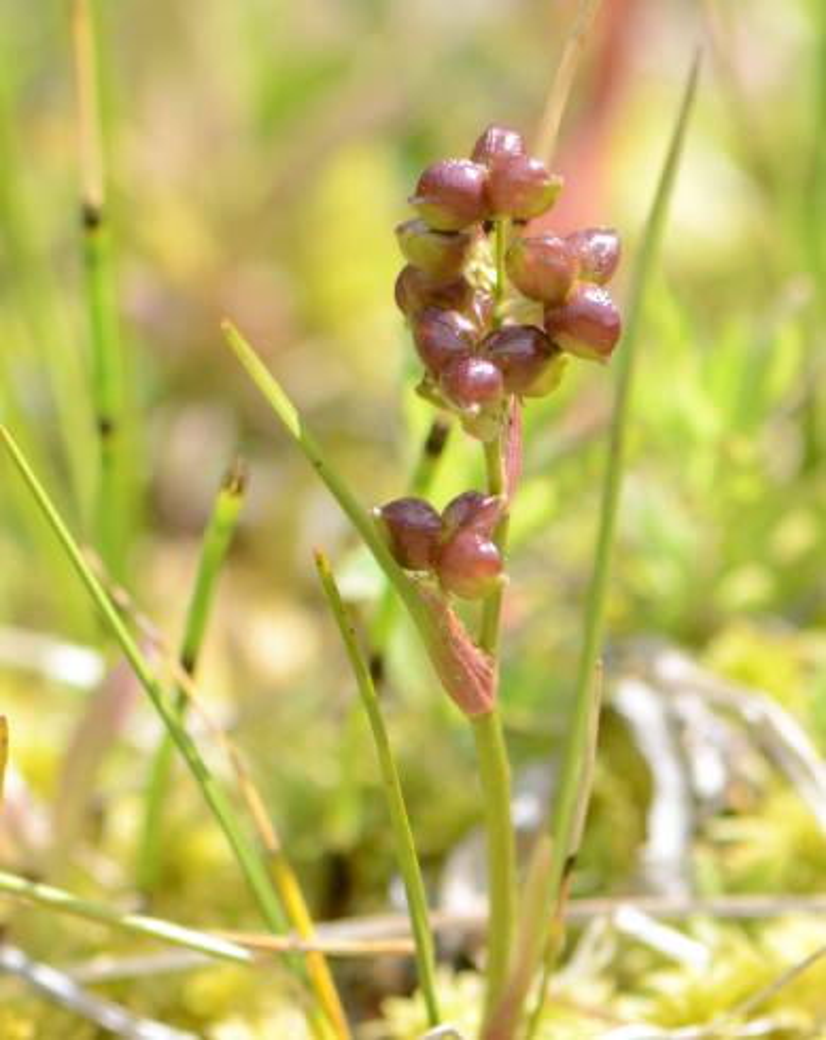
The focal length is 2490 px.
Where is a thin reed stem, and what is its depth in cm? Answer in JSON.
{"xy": [389, 790], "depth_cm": 18.8}
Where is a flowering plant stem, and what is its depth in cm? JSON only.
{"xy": [493, 735], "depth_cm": 18.6}
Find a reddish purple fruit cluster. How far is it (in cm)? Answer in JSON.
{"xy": [468, 279], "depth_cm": 18.4}
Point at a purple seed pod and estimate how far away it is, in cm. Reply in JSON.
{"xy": [587, 323], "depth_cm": 17.7}
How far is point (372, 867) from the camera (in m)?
0.253
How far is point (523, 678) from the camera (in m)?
0.249
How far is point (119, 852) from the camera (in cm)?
25.2
